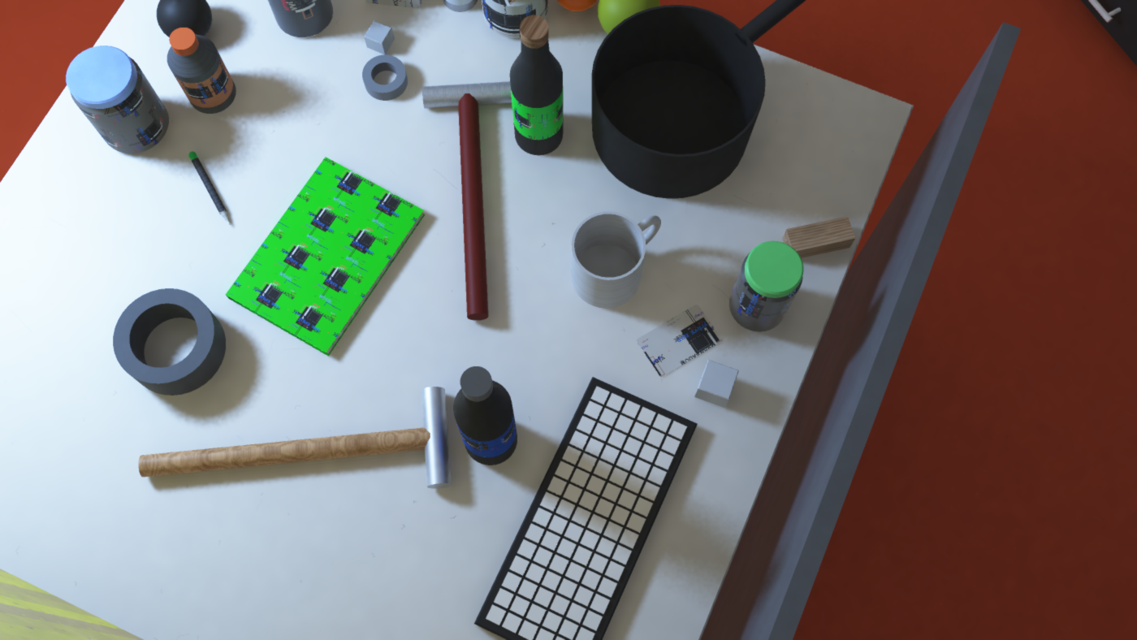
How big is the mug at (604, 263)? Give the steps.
True size ≈ 11.0 cm
Opposite edges: (590, 304), (622, 214)
Size in pixels = √((622 − 590)² + (304 − 214)²) = 96 px
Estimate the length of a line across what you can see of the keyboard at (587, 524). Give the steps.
True size ≈ 12.9 cm
Opposite edges: (533, 500), (641, 549)
Size in pixels = √((641 − 533)² + (549 − 500)²) = 119 px
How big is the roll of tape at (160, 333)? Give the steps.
True size ≈ 12.3 cm
Opposite edges: (130, 303), (207, 380)
Size in pixels = √((207 − 130)² + (380 − 303)²) = 109 px
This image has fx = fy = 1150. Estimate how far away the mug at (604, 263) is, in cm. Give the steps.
Distance = focal length × true size / size in pixels = 1150 × 11.0 / 96 = 131.8 cm
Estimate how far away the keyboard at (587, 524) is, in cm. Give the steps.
Distance = focal length × true size / size in pixels = 1150 × 12.9 / 119 = 124.7 cm
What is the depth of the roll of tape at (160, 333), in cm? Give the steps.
Distance = focal length × true size / size in pixels = 1150 × 12.3 / 109 = 129.8 cm
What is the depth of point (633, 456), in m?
1.279
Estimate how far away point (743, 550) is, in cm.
167.6
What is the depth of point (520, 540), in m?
1.248
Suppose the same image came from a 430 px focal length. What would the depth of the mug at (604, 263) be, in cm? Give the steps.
Distance = focal length × true size / size in pixels = 430 × 11.0 / 96 = 49.3 cm
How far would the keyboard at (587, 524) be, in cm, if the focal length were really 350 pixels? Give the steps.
Distance = focal length × true size / size in pixels = 350 × 12.9 / 119 = 37.9 cm
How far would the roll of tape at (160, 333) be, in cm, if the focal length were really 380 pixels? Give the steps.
Distance = focal length × true size / size in pixels = 380 × 12.3 / 109 = 42.9 cm
